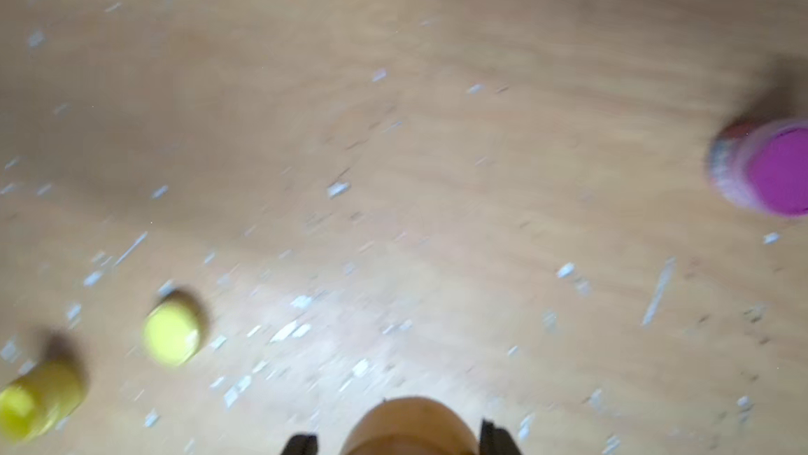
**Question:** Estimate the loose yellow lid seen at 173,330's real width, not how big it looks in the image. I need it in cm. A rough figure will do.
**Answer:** Just about 4 cm.

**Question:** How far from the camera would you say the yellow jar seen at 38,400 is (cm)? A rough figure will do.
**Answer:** About 26 cm.

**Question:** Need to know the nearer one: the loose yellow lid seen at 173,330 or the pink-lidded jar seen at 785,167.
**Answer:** The nearer one is the pink-lidded jar.

